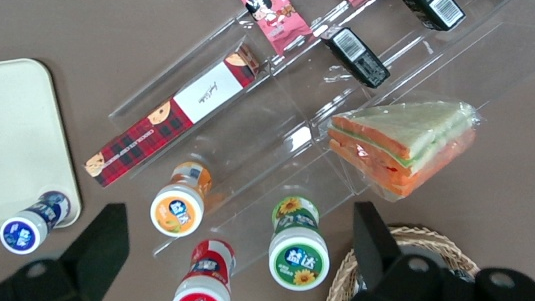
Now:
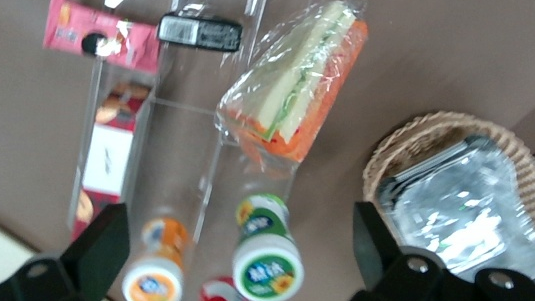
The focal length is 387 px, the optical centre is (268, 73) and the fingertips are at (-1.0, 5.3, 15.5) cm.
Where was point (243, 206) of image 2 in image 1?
[292, 200]
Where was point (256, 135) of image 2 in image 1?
[393, 158]
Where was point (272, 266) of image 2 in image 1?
[308, 258]
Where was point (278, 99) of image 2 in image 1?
[422, 144]
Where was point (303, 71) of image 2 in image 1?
[438, 137]
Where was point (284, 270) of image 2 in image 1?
[313, 267]
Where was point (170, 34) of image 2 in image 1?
[341, 43]
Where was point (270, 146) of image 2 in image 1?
[381, 171]
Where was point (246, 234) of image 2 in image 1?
[297, 222]
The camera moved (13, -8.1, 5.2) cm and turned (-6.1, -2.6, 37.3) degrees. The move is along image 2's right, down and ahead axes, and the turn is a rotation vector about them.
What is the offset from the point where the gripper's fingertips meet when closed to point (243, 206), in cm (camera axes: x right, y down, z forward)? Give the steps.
Match in image 1: (292, 200)
Lens distortion: small
Corrected for the turn = (292, 200) rotated by (6.1, 2.6, -37.3) degrees = (366, 114)
Parallax in x = 366 - 243 = 123 px
Pixels from centre = 366 - 268 = 98 px
Depth = (focal length * move right - pixels from centre * move ahead) / parallax = (387 * 13 - 98 * 5.2) / 123 = (5031 - 509.6) / 123 = 4521.4 / 123 = 36.8 cm
Right of the camera = (x - centre x) * depth / focal length = (243 - 268) * 36.8 / 387 = -2.4 cm
Down from the camera = (y - centre y) * depth / focal length = (206 - 73) * 36.8 / 387 = 12.6 cm
Offset = (right, down, depth) - fingertips = (-2.4, 12.6, 36.8) - (-1.0, 5.3, 15.5) = (-1.4, 7.3, 21.3) cm
Is that point where the fingertips would close? no
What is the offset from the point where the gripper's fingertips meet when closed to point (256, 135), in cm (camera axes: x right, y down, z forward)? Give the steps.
Match in image 1: (393, 158)
Lens distortion: small
Corrected for the turn = (393, 158) rotated by (6.1, 2.6, -37.3) degrees = (424, 20)
Parallax in x = 424 - 256 = 168 px
Pixels from centre = 424 - 268 = 156 px
Depth = (focal length * move right - pixels from centre * move ahead) / parallax = (387 * 13 - 156 * 5.2) / 168 = (5031 - 811.2) / 168 = 4219.8 / 168 = 25.1 cm
Right of the camera = (x - centre x) * depth / focal length = (256 - 268) * 25.1 / 387 = -0.8 cm
Down from the camera = (y - centre y) * depth / focal length = (135 - 73) * 25.1 / 387 = 4.0 cm
Offset = (right, down, depth) - fingertips = (-0.8, 4.0, 25.1) - (-1.0, 5.3, 15.5) = (0.2, -1.3, 9.6) cm
Is that point where the fingertips would close? no
